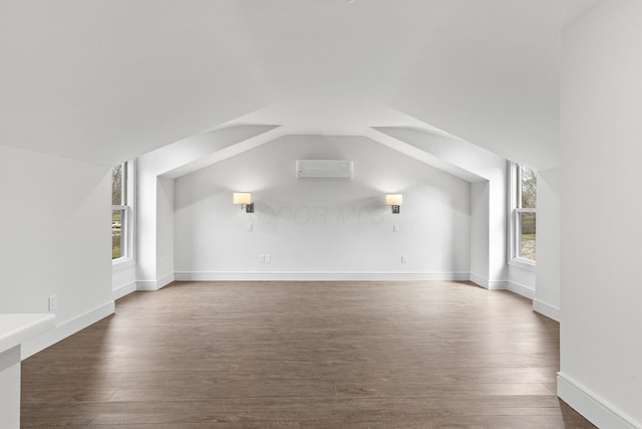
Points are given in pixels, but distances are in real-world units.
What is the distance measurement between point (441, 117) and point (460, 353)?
92.5 inches

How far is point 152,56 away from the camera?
2.59 metres

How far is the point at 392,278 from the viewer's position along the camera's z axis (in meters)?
6.43

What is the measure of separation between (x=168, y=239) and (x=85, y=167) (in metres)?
2.47

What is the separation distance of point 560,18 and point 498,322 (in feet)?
9.75

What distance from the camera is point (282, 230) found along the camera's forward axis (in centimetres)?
641

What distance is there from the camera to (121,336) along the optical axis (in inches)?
141

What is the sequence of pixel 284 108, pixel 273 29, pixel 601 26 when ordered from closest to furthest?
pixel 601 26 < pixel 273 29 < pixel 284 108

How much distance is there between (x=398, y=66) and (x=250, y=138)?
114 inches

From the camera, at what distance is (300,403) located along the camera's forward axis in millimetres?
2328

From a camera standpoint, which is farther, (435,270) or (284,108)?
(435,270)

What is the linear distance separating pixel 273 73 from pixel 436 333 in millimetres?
2932

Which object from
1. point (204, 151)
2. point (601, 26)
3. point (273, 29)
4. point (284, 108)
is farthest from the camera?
point (204, 151)

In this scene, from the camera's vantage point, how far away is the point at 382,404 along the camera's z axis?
2.32 metres

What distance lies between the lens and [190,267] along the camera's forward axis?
20.9 ft

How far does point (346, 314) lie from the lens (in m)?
4.34

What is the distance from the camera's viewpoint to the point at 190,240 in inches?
250

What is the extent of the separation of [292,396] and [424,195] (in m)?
4.74

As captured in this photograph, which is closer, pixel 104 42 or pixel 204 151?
pixel 104 42

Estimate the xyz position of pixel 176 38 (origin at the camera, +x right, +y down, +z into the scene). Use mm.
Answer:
(-960, -1163, 2525)

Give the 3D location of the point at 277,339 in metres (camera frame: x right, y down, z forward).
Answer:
(-0.40, 1.14, 3.51)

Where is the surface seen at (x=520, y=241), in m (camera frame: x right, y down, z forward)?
(2.91, 0.40, 5.57)
